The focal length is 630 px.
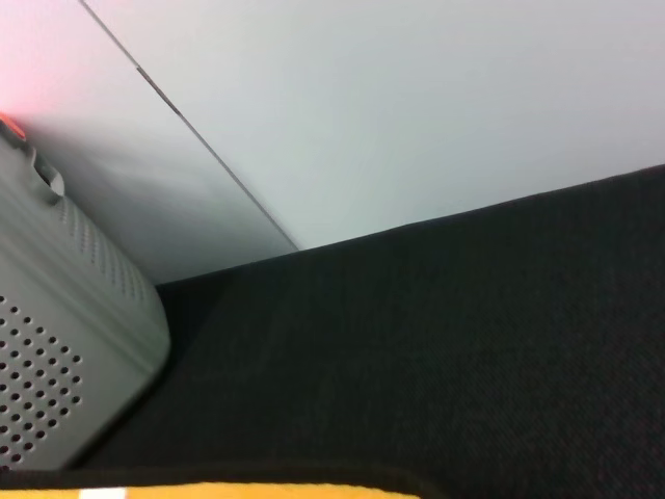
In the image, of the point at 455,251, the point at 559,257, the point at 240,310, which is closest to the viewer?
the point at 559,257

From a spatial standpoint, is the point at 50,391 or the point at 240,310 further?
the point at 240,310

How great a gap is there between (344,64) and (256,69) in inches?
2.52

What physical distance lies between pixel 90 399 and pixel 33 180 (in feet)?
0.492

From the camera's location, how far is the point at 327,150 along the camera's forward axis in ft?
1.540

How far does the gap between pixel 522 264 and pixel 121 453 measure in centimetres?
28.2

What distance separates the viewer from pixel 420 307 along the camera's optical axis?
37.5 centimetres

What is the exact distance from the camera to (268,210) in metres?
0.529

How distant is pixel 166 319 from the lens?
0.489m

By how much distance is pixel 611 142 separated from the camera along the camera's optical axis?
40.4cm

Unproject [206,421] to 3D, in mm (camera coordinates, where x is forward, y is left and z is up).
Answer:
(397, 83, -107)

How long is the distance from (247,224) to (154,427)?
0.640 feet

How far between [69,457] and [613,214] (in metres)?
0.369

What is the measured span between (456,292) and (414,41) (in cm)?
15.7

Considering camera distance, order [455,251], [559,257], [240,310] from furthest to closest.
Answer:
[240,310] > [455,251] > [559,257]

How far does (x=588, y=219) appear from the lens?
356 millimetres

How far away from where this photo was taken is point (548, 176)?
0.433m

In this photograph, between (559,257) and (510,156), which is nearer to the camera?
(559,257)

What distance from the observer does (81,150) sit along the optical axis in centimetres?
53.6

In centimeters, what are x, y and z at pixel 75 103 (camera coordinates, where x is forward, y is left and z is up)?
(50.0, 20.8, 11.7)

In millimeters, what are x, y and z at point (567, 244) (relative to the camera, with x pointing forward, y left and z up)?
(349, -126, 4)

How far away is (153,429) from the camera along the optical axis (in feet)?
1.374

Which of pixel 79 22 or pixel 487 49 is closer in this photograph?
pixel 487 49
